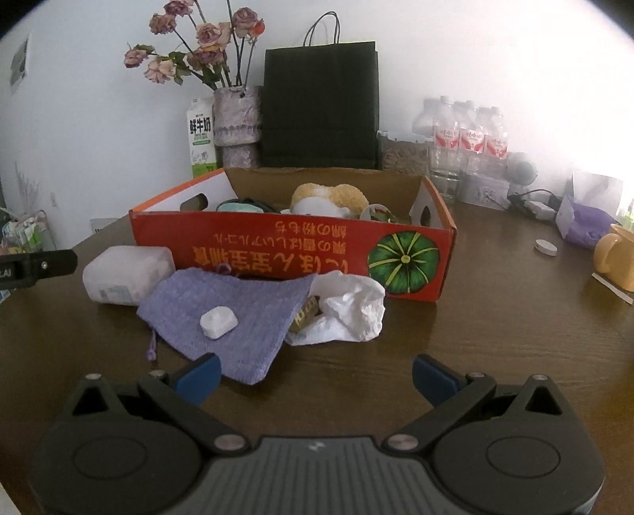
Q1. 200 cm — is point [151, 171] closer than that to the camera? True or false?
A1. true

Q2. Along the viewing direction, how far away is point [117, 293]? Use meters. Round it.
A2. 0.23 m or so.

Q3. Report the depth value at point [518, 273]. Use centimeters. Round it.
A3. Somewhere near 30 cm.

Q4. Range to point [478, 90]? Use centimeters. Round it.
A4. Somewhere near 50 cm.

